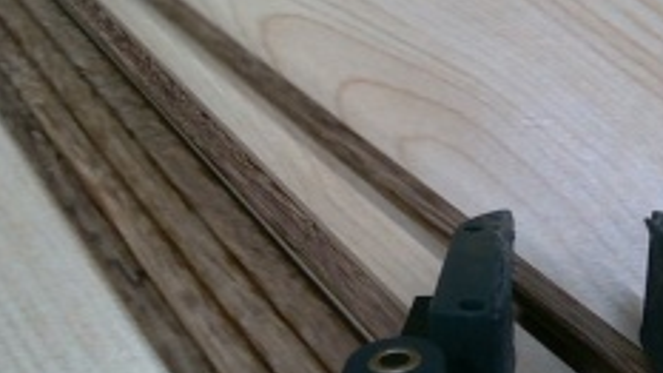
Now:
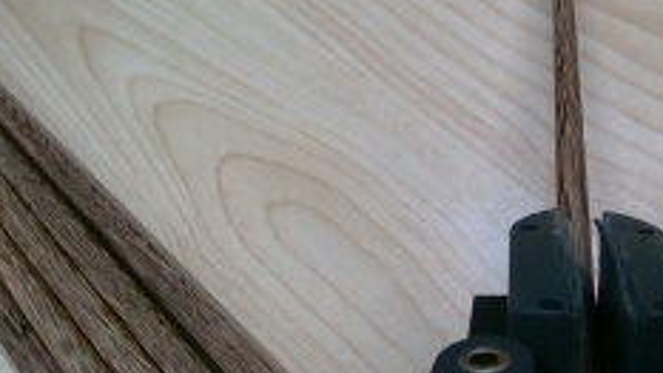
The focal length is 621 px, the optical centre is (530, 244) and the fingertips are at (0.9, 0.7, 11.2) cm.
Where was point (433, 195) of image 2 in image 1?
[593, 134]
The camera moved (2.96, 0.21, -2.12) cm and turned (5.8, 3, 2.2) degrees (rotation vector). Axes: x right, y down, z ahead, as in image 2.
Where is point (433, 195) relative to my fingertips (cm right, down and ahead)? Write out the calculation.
In image 1: (593, 134)
Lens distortion: small
Without the rotation = (593, 134) rotated by (-5.8, -3, -2.2) degrees = (557, 197)
Disparity in x = 557 − 433 = 124 px
Pixels from centre = 557 − 530 = 27 px
Depth = (focal length × move right − pixels from centre × move ahead) ÷ disparity = (621 × 2.96 − 27 × (-2.12)) ÷ 124 = (1838.16 − (-57.24)) ÷ 124 = 1895.4 ÷ 124 = 15.3 cm
Right of the camera = (x − centre x) × depth ÷ focal length = (433 − 530) × 15.3 ÷ 621 = -2.4 cm
Down from the camera = (y − centre y) × depth ÷ focal length = (195 − 244) × 15.3 ÷ 621 = -1.2 cm
Offset = (right, down, depth) − fingertips = (-2.4, -1.2, 15.3) − (0.9, 0.7, 11.2) = (-3.3, -1.9, 4.1) cm
Between the fingers? no
